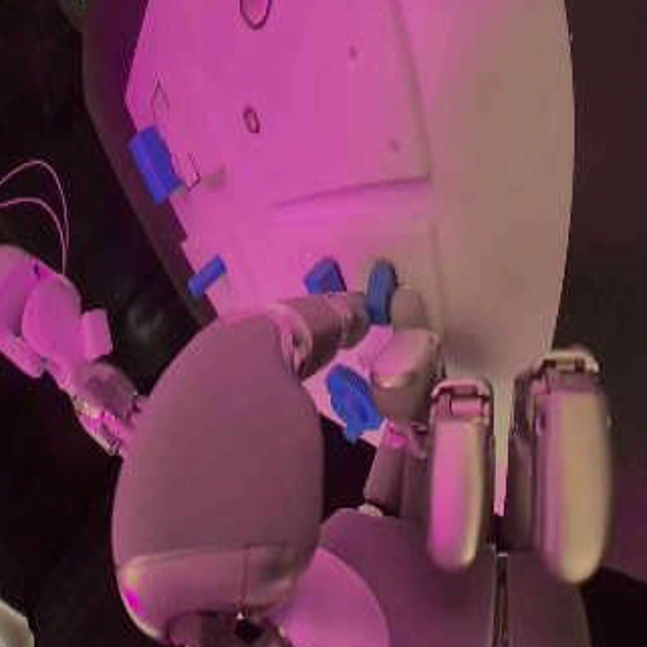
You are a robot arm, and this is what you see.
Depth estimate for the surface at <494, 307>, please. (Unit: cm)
about 10.3 centimeters

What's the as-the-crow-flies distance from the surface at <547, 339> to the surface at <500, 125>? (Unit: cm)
about 7.2 centimeters

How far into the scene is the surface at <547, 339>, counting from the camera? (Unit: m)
about 0.091 meters

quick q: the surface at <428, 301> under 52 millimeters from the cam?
no

